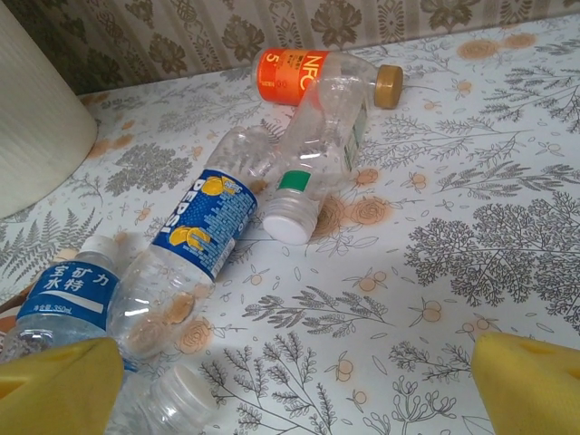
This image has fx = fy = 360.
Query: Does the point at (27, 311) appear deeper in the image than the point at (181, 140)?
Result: No.
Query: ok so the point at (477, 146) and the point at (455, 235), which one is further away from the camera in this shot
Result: point at (477, 146)
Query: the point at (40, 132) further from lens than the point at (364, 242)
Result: Yes.
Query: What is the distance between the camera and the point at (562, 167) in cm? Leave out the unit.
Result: 26.9
